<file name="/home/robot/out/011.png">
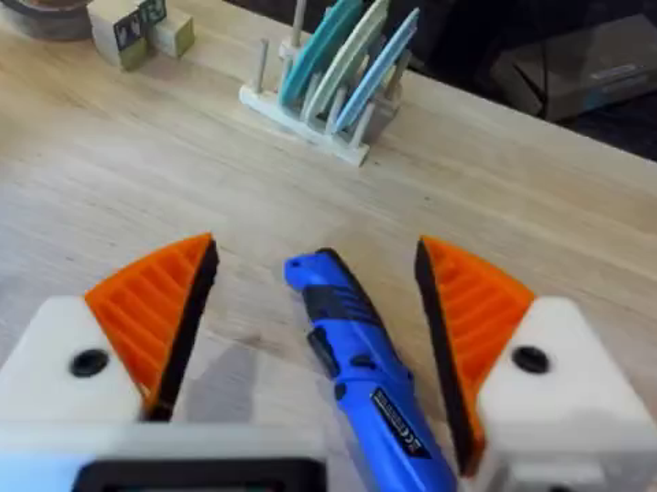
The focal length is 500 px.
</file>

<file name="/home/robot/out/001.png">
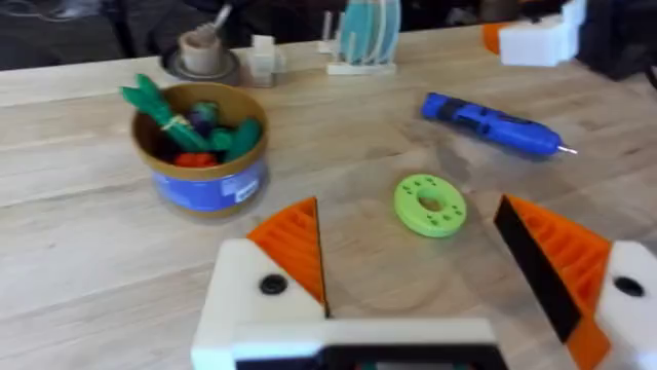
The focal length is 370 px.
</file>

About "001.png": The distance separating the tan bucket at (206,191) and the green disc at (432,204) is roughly 10.9 in.
